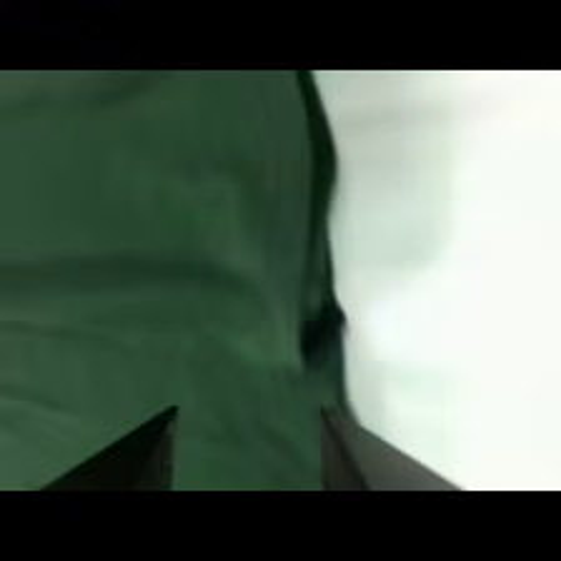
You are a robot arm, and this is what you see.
* **point (x=176, y=239) camera depth (centimetres):** 25
* **point (x=329, y=284)-point (x=169, y=442) closer to camera:** point (x=169, y=442)
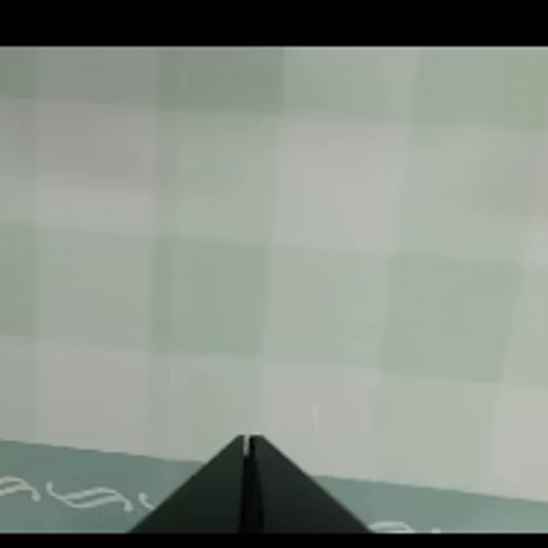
* **point (x=56, y=500) camera depth (centimetres):** 25
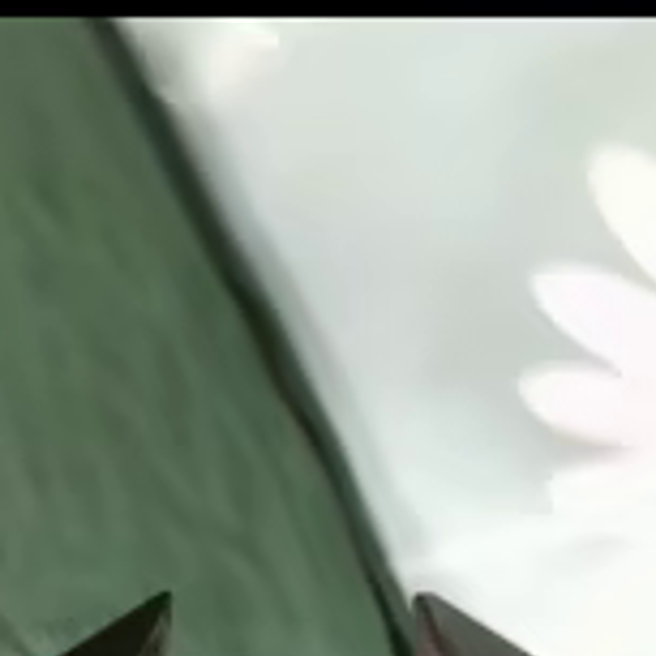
* **point (x=345, y=456) camera depth (centimetres):** 23
